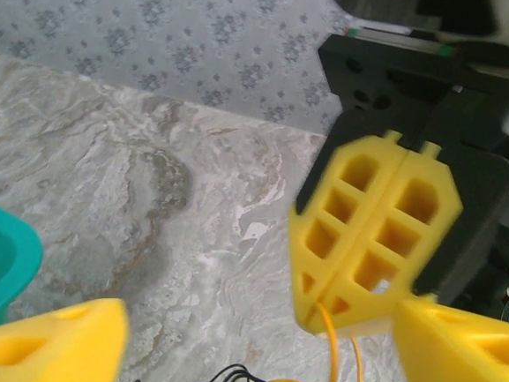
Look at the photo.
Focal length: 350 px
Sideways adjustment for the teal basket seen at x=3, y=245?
6.1 inches to the left.
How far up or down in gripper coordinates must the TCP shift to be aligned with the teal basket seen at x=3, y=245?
1.9 inches down.
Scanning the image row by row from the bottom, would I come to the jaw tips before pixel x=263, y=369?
No.
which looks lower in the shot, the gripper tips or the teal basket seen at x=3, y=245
The gripper tips.
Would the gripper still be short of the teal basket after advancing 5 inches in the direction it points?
No.
